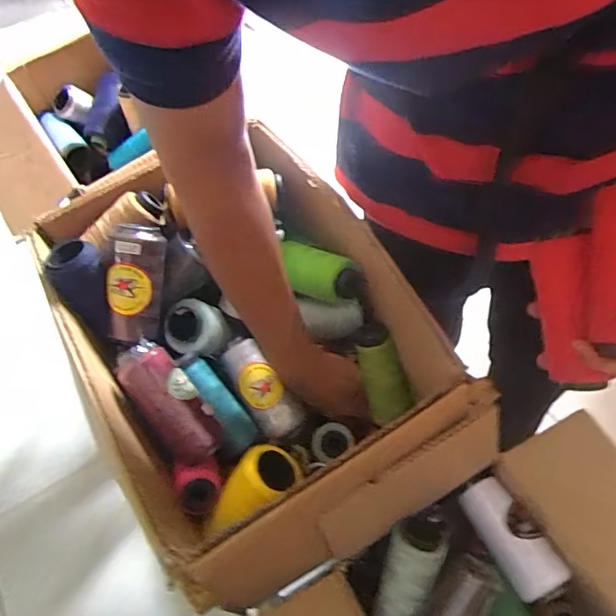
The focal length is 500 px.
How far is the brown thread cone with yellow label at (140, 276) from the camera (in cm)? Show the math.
Edge pixels: (139, 224), (129, 344)
True size ≈ 11.6 cm
Size in pixels = sqrt((139 - 129)^2 + (344 - 224)^2) = 120 px
Depth = focal length * true size / size in pixels = 500 * 11.6 / 120 = 48.3 cm
